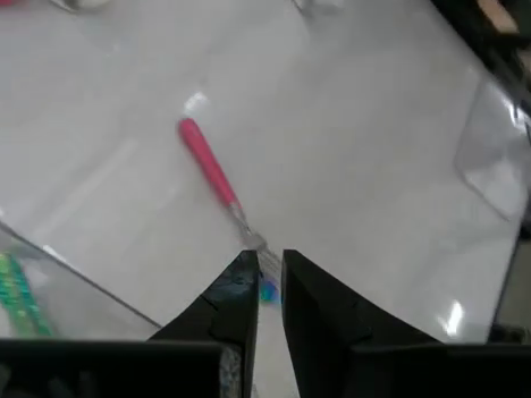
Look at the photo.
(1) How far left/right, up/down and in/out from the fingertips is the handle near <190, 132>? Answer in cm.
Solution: 5.3 to the left, 0.2 up, 26.9 forward
